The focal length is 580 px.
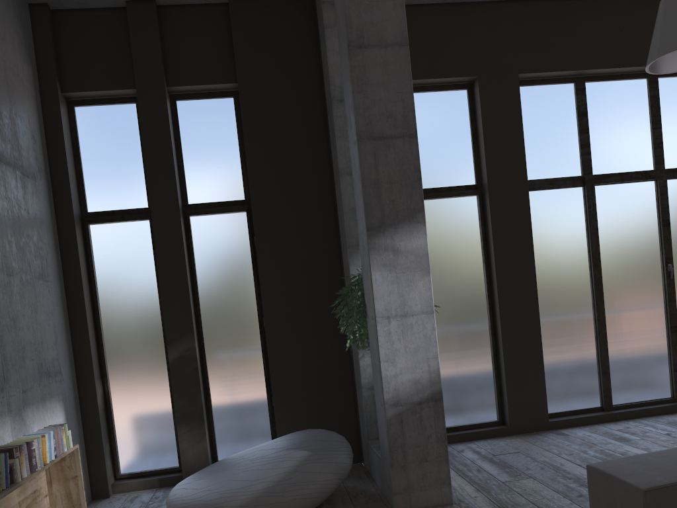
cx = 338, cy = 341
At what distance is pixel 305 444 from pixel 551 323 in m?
3.82

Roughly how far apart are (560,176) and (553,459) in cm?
354

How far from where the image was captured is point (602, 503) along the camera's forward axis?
4.03 m

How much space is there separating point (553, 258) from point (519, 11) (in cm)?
293

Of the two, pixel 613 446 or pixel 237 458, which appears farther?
pixel 613 446

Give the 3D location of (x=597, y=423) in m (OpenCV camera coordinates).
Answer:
(3.19, 1.01, 7.14)

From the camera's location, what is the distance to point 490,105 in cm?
682

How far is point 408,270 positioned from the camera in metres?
4.74

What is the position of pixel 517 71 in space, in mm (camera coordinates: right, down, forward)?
(2112, -3183, 6847)

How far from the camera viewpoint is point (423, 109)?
22.7ft

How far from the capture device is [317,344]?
6.36 m

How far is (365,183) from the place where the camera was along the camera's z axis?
4.67m

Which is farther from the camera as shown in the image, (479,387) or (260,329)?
(479,387)

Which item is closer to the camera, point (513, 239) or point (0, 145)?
point (0, 145)

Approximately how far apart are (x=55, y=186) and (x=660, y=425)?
717 cm

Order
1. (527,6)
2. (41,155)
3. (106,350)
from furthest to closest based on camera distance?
(527,6), (106,350), (41,155)

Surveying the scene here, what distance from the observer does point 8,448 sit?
3910 millimetres

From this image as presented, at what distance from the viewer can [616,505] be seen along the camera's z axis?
3.86 m

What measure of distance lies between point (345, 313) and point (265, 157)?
2104mm

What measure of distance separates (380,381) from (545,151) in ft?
13.7

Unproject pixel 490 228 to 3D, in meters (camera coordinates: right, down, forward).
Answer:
(1.81, -1.35, 6.92)

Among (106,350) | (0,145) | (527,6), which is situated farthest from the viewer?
(527,6)

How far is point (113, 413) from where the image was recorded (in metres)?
6.43
